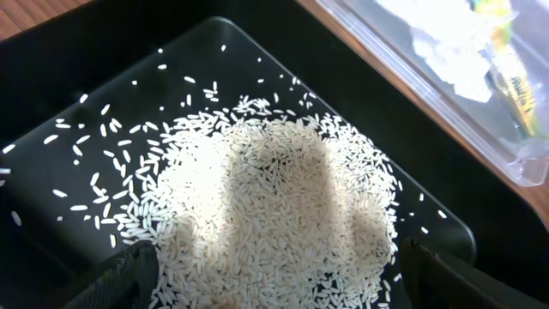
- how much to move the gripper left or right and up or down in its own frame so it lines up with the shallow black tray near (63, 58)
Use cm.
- Left by 9.8 centimeters, up by 5.6 centimeters
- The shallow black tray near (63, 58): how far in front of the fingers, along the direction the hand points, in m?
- Approx. 0.064 meters
